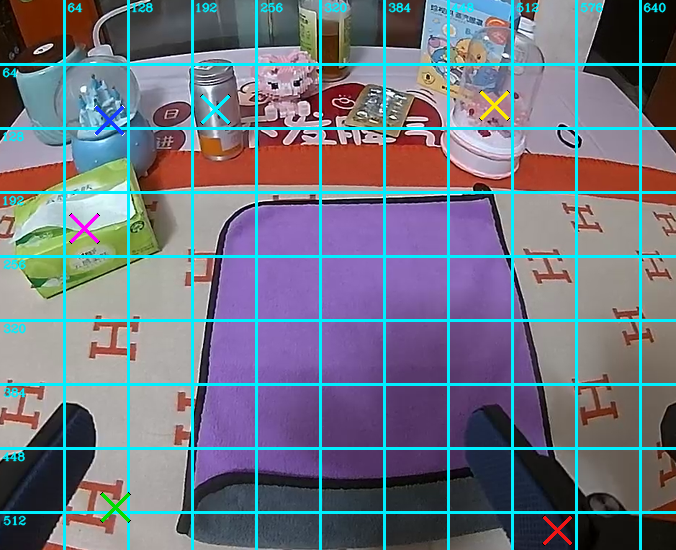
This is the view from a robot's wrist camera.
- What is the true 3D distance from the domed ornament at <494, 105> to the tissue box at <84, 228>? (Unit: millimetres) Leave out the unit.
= 441
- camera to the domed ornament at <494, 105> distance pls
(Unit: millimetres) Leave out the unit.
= 451
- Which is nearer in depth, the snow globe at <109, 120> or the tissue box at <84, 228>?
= tissue box
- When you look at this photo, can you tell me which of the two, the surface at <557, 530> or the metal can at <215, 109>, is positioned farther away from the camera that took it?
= metal can at <215, 109>
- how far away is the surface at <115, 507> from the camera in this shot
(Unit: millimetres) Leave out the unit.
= 271
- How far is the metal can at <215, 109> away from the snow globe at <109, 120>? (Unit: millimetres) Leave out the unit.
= 120
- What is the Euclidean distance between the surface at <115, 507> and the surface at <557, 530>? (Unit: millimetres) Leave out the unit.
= 317
